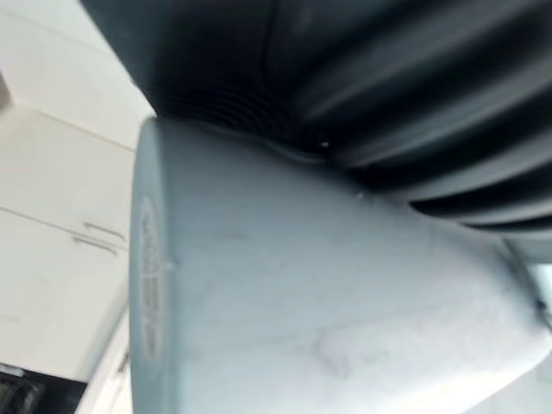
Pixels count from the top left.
Estimate the distance that separates the surface at (473, 120) and the surface at (280, 199). Use centimeters. Number only.
Answer:
4.6
Distance from camera to the surface at (486, 153): does it exceed 10 centimeters?
Answer:
no
how far away is the surface at (390, 342) from the surface at (279, 84)
Use centimeters. Number only.
Answer:
6.7
please estimate depth for the surface at (280, 199)
Use centimeters. Number only.
Answer:
6.1
